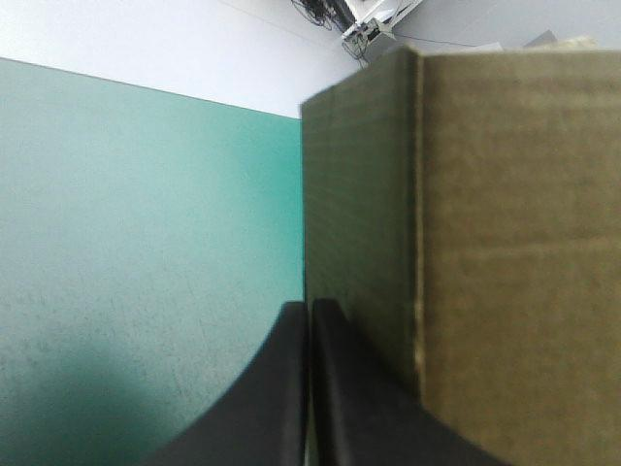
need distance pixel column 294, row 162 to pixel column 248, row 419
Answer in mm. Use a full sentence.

distance from pixel column 294, row 162 to pixel column 248, row 419 is roughly 768 millimetres

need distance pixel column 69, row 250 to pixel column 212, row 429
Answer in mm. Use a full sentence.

distance from pixel column 69, row 250 to pixel column 212, row 429 is roughly 429 millimetres

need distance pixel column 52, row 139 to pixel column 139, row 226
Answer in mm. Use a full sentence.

distance from pixel column 52, row 139 to pixel column 139, row 226 is roughly 121 millimetres

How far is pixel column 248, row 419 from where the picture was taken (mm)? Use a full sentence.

Pixel column 248, row 419 is at a depth of 69 millimetres.

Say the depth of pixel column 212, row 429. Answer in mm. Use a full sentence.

In camera coordinates, pixel column 212, row 429 has a depth of 66 millimetres.

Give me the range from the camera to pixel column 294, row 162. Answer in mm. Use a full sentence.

The distance between the camera and pixel column 294, row 162 comes out to 828 millimetres.

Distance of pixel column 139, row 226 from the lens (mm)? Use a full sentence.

The picture puts pixel column 139, row 226 at a depth of 515 millimetres.

